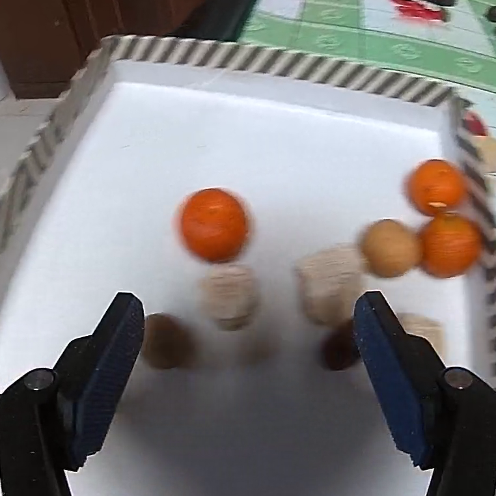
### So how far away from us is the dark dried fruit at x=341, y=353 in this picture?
About 5.9 inches

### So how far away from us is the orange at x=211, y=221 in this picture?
About 6.5 inches

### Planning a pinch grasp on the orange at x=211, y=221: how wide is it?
About 1.2 inches

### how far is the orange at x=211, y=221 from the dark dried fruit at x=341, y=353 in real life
About 3.0 inches

